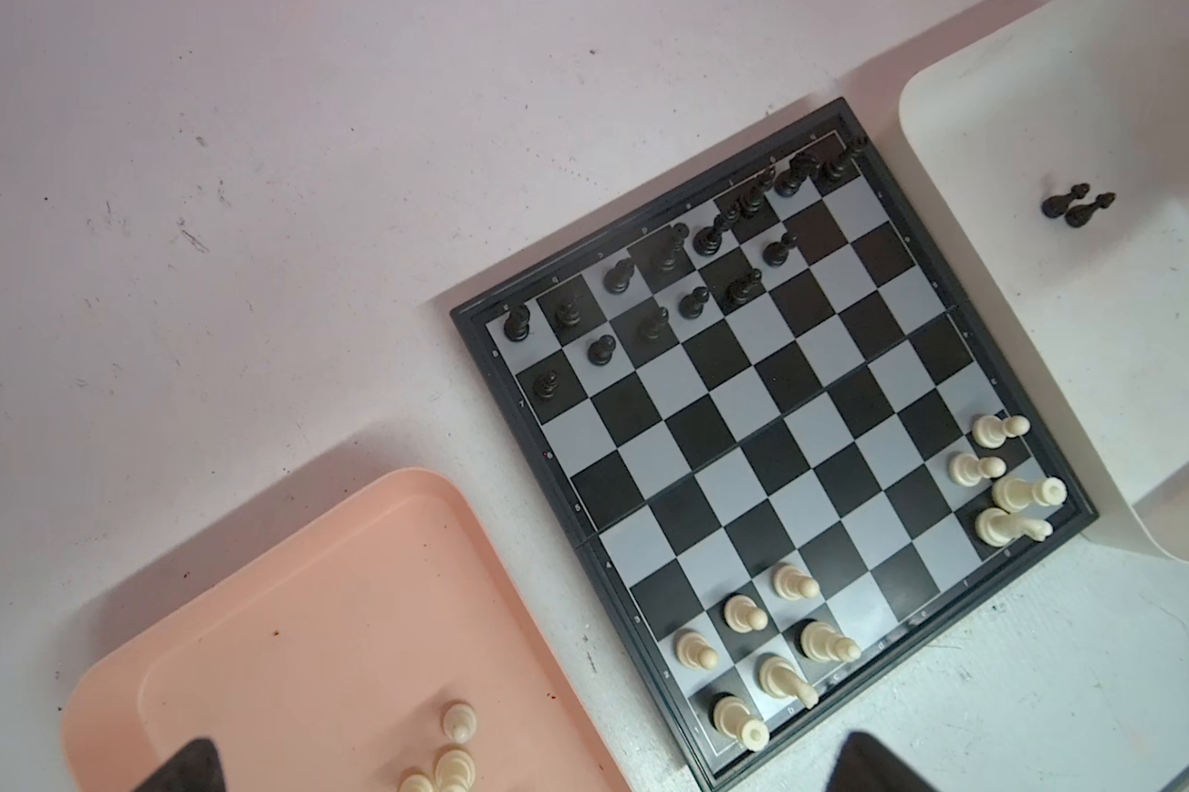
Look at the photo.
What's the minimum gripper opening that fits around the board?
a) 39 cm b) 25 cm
b)
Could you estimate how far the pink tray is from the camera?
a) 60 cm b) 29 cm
b)
